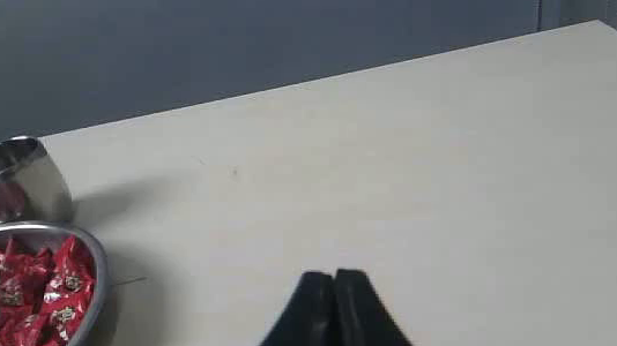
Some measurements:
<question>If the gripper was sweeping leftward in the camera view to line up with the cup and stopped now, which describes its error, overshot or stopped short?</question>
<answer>Stopped short</answer>
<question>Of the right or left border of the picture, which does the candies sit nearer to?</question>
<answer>Left</answer>
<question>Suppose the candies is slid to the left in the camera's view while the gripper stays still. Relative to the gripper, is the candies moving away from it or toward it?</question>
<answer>Away from it</answer>
